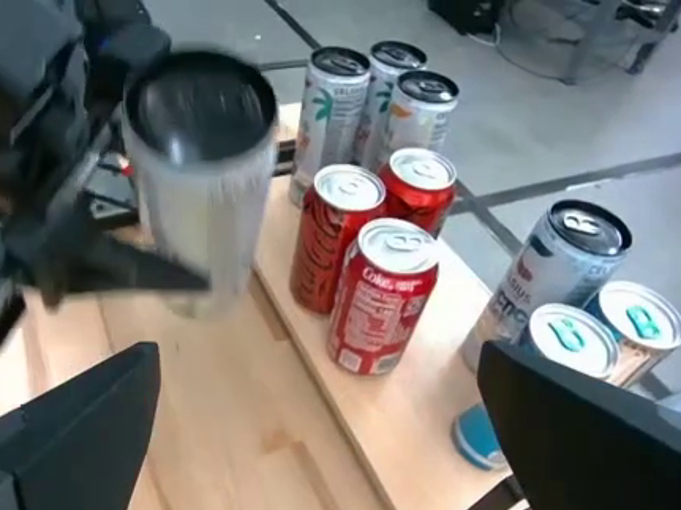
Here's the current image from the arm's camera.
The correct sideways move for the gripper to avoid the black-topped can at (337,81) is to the left.
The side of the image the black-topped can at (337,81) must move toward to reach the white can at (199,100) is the left.
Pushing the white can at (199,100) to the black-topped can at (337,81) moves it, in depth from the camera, farther
